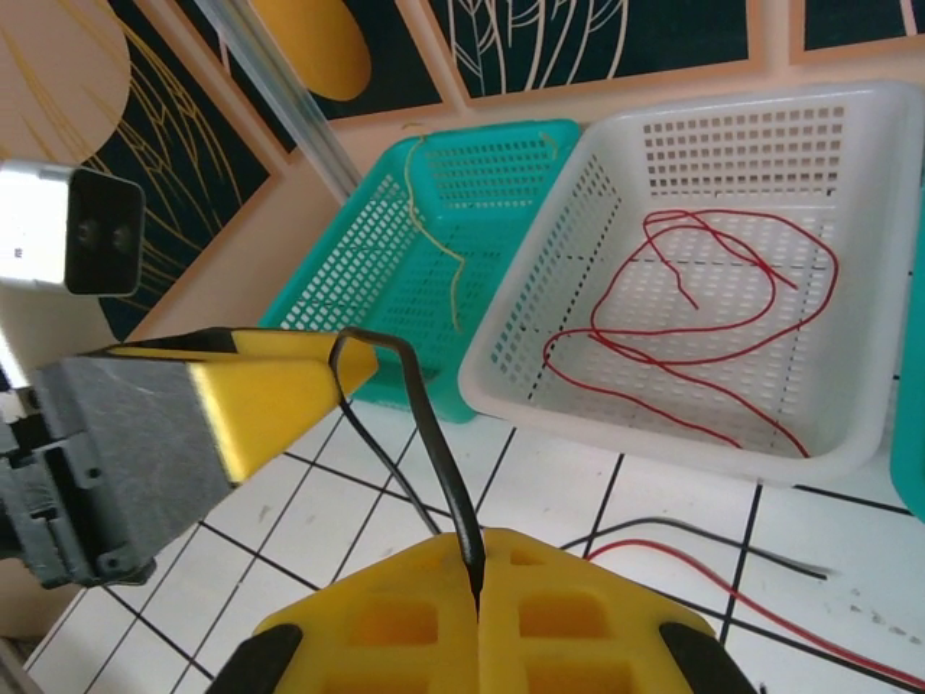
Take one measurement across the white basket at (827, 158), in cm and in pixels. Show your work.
True span ≈ 26.8 cm
Edge pixels: (533, 228), (904, 295)
Span in pixels = sqrt((904 - 533)^2 + (295 - 228)^2) = 377 px
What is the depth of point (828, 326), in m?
0.435
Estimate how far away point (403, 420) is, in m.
0.570
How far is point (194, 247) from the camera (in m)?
0.742
